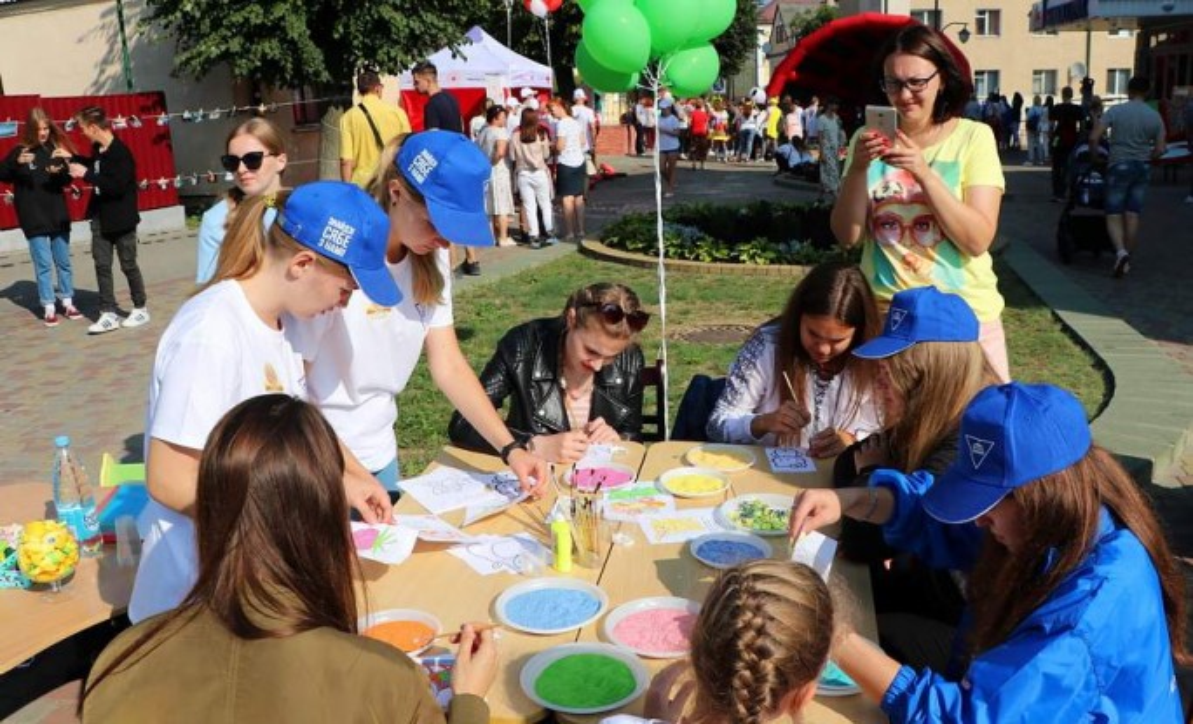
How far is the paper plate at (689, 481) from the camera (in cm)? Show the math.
Opposite edges: (658, 482), (728, 482)
Physical span: about 23.4 cm
Span in the image = 728 - 658 = 70 px
Focal length: about 1000 px
Distance from the camera = focal length * physical span / span in the image = 1000 * 23.4 / 70 = 334.3 cm
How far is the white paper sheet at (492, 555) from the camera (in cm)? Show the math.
Opposite edges: (448, 551), (550, 551)
Physical span: about 29.1 cm
Span in the image = 550 - 448 = 102 px
Distance from the camera = focal length * physical span / span in the image = 1000 * 29.1 / 102 = 285.3 cm
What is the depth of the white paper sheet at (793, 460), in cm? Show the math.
Opposite edges: (767, 460), (813, 460)
Physical span: about 16.7 cm
Span in the image = 813 - 767 = 46 px
Distance from the camera = focal length * physical span / span in the image = 1000 * 16.7 / 46 = 363.0 cm
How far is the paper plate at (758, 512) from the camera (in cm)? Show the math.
Opposite edges: (714, 510), (789, 516)
Physical span: about 23.4 cm
Span in the image = sqrt((789 - 714)^2 + (516 - 510)^2) = 75 px
Distance from the camera = focal length * physical span / span in the image = 1000 * 23.4 / 75 = 312.0 cm
